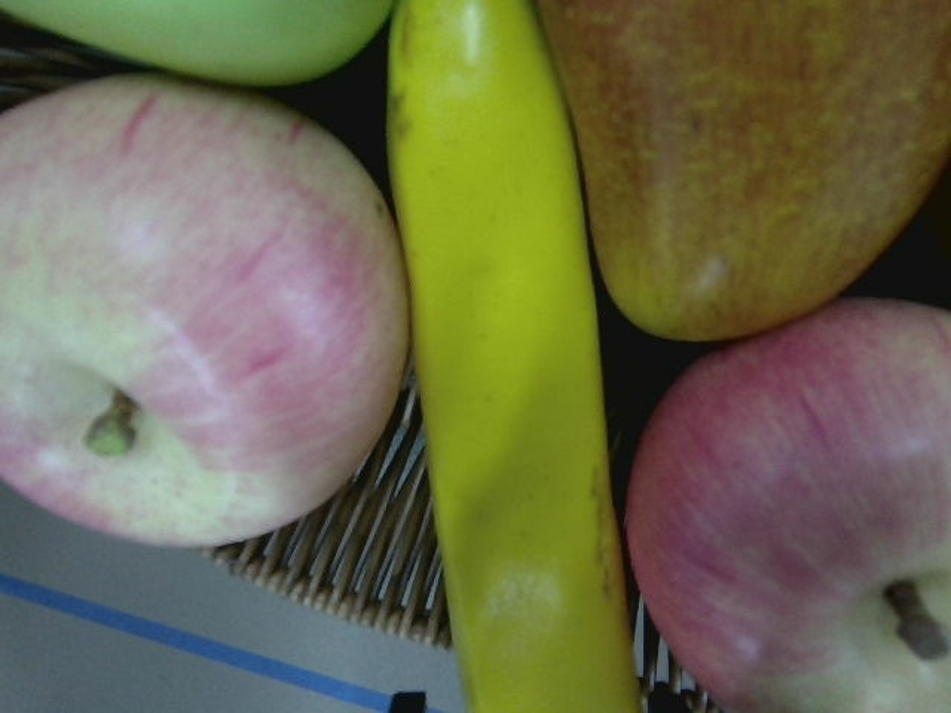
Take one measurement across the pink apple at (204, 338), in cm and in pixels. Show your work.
True size: about 7.5 cm
Opposite edges: (204, 89), (204, 545)
Size in the image = 545 - 89 = 456 px
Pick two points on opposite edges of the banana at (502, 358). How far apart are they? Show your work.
True size: about 3.3 cm
Opposite edges: (418, 369), (598, 346)
Size in the image = sqrt((598 - 418)^2 + (369 - 346)^2) = 181 px
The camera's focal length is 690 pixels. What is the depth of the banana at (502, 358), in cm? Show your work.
Depth = focal length * true size / size in the image = 690 * 3.3 / 181 = 12.6 cm
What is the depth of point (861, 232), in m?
0.098
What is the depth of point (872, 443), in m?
0.097
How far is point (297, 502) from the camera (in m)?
0.116
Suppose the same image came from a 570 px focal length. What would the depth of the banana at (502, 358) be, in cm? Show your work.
Depth = focal length * true size / size in the image = 570 * 3.3 / 181 = 10.4 cm
